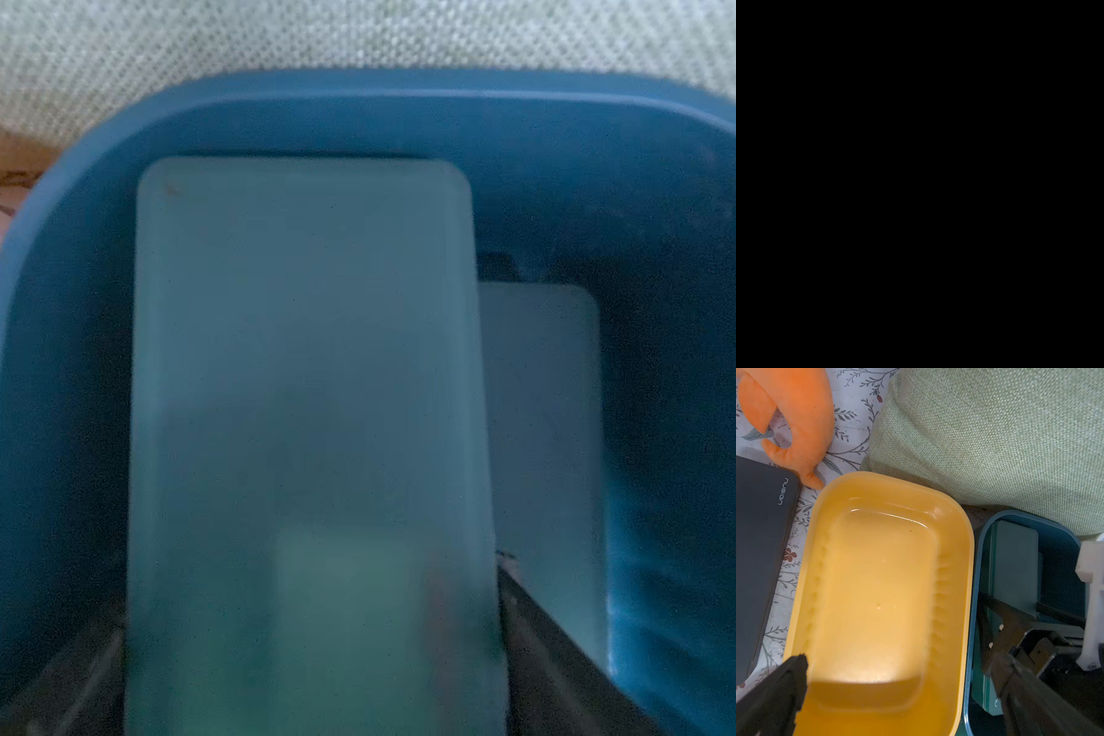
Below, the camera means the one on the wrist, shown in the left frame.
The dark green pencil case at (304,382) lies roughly 5cm from the fingertips.
